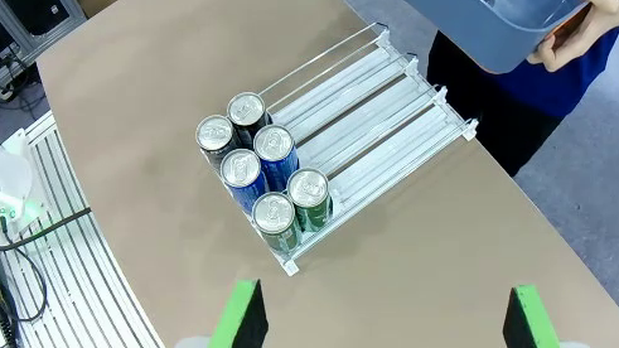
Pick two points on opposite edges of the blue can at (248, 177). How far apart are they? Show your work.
Real size ≈ 4.6 cm
Edges: (230, 189), (261, 169)
Size in pixels = √((261 - 230)² + (189 - 169)²) = 37 px
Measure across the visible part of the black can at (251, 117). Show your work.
Real size ≈ 4.8 cm
Edges: (234, 127), (265, 111)
Size in pixels = √((265 - 234)² + (127 - 111)²) = 35 px
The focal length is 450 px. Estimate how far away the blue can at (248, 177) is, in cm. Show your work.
Depth = focal length · real size / size in pixels = 450 · 4.6 / 37 = 55.9 cm
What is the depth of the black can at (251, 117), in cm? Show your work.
Depth = focal length · real size / size in pixels = 450 · 4.8 / 35 = 61.7 cm
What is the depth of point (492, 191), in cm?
71.5
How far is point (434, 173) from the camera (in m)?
0.718
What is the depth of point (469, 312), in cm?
64.1
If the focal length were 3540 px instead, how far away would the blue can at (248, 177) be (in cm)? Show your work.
Depth = focal length · real size / size in pixels = 3540 · 4.6 / 37 = 440.1 cm
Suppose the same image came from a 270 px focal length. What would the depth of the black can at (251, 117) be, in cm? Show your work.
Depth = focal length · real size / size in pixels = 270 · 4.8 / 35 = 37.0 cm
